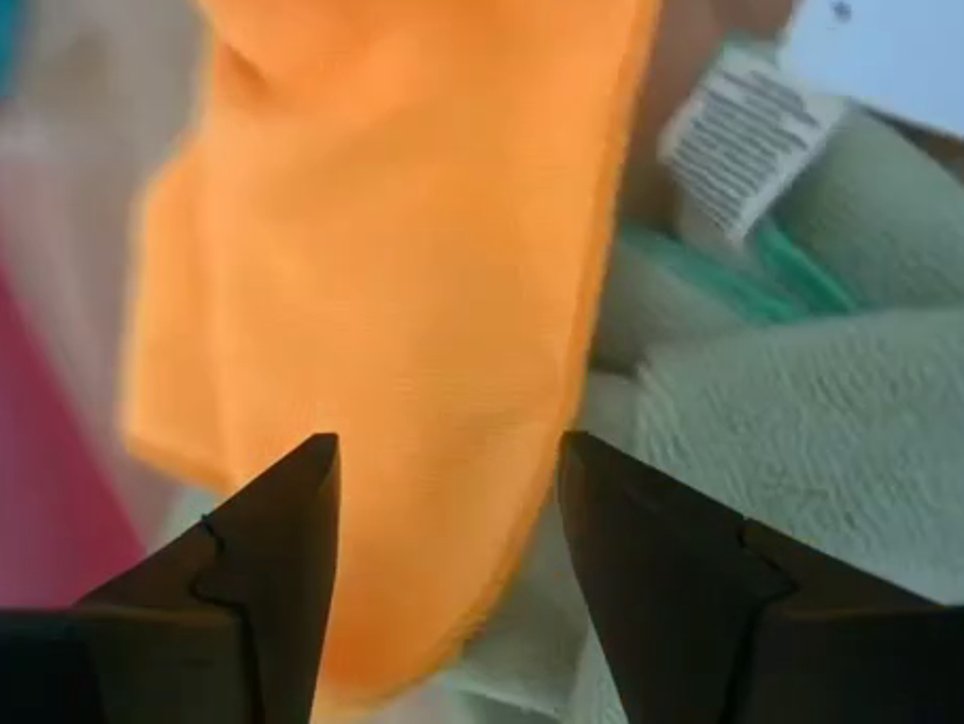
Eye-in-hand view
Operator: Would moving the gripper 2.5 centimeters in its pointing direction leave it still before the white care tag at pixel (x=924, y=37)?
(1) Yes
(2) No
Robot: (1) Yes
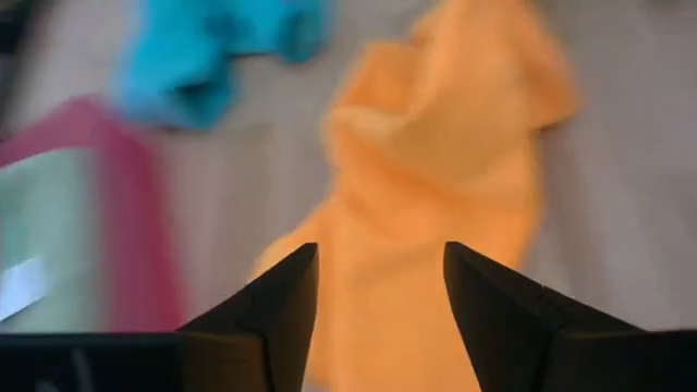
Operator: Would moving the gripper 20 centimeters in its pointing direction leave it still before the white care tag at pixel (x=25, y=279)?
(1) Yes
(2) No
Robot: (2) No
